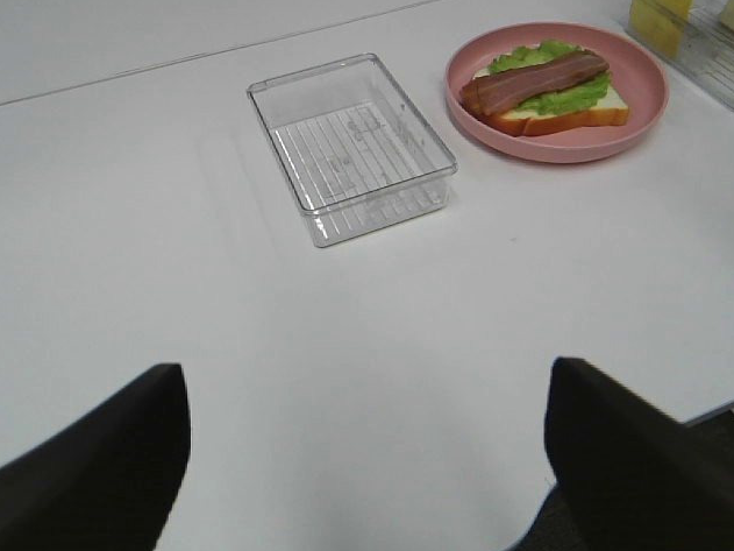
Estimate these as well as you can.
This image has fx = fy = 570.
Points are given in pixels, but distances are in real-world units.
Prompt: Quick check: how far is the spot at column 127, row 316 from the spot at column 725, row 55? A rough figure will do. Answer in a sentence.
Response: The straight-line distance between the spot at column 127, row 316 and the spot at column 725, row 55 is 58 centimetres.

Prompt: Is the spot at column 725, row 55 nearer the camera than the spot at column 178, row 341 is? True or false?
Response: False.

Prompt: Is the spot at column 534, row 206 less than 30 centimetres away from where the picture was taken? True or false?
Response: False.

